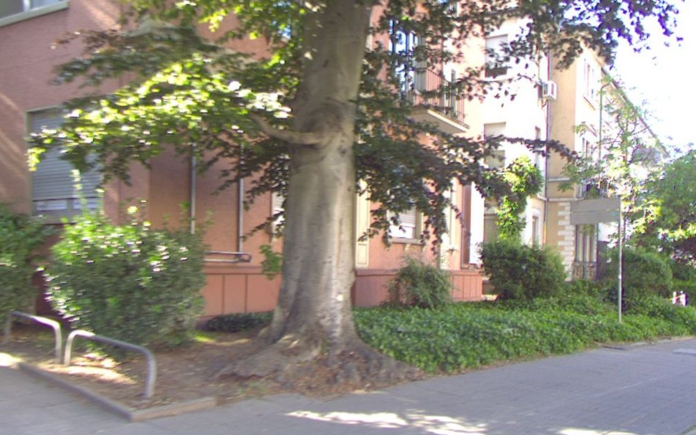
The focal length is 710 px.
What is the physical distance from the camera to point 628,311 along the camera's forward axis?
676 inches

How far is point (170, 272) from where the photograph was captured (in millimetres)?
7855

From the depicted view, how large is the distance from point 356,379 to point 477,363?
2765mm

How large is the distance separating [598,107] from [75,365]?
33.0 meters

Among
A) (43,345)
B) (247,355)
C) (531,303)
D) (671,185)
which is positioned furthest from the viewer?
(671,185)

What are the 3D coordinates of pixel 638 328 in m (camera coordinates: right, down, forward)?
(6.05, 2.27, 15.47)

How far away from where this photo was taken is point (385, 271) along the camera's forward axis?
55.1 feet

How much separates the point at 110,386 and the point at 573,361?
23.8 ft

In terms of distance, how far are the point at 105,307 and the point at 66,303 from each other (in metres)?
0.79

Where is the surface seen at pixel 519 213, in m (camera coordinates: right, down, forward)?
(6.93, -0.11, 29.99)

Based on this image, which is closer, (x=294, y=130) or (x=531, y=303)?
(x=294, y=130)

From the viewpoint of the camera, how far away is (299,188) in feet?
29.7

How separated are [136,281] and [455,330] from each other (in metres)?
5.68

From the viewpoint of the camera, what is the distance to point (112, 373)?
763cm

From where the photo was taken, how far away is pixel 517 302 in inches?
673

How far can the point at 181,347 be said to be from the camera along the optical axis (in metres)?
8.73

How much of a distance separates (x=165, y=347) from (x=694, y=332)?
45.5 feet

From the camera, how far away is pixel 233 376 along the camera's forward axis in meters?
7.82

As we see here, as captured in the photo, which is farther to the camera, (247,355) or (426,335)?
(426,335)

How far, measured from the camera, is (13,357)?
816cm

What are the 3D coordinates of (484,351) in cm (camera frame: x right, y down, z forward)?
(202, 195, 1081)

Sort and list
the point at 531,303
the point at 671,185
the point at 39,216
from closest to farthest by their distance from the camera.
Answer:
the point at 39,216 → the point at 531,303 → the point at 671,185

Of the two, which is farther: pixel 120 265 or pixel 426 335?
pixel 426 335
